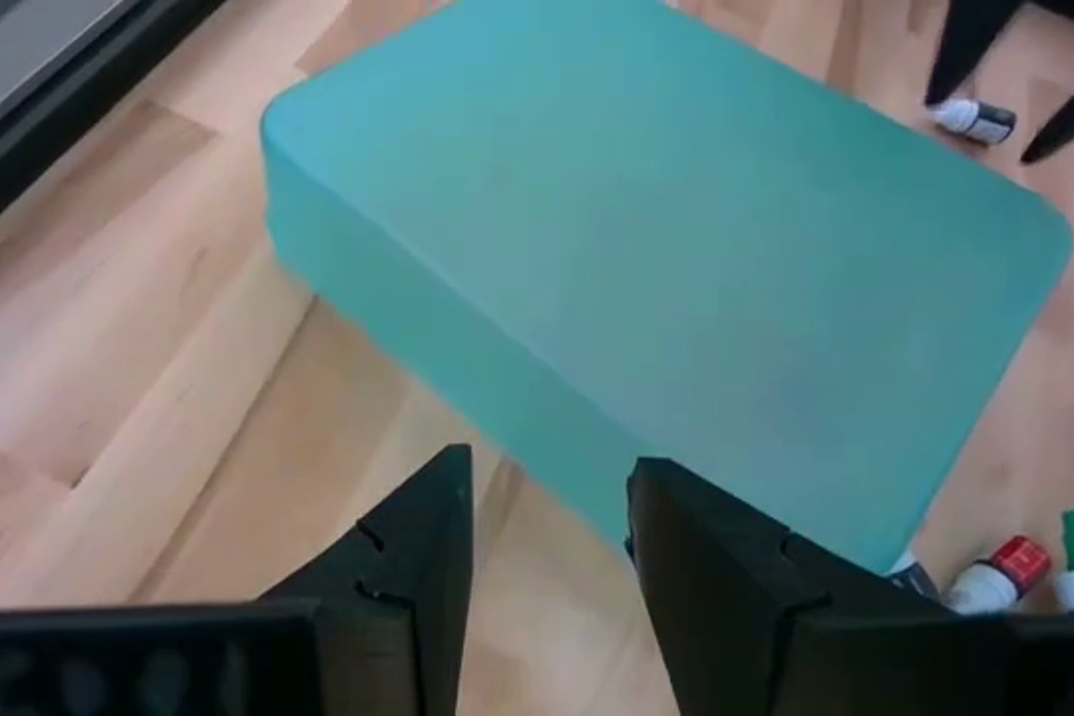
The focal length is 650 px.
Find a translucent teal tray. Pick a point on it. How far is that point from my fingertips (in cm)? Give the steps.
Where the fingertips would meet: at (560, 477), depth ≈ 11.0 cm
Translucent teal tray: at (687, 269), depth ≈ 21.0 cm
Forward = object depth - fingertip depth = 21.0 - 11.0 = 10.0 cm
Right of the fingertips ≈ 5.1 cm
Down from the fingertips ≈ -5.0 cm
Straight-line distance = √(forward² + right² + down²) = √(10.0² + 5.1² + (-5.0)²) = 12.3 cm
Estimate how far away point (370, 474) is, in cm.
24.2
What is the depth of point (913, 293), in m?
0.212
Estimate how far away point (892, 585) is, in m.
0.065
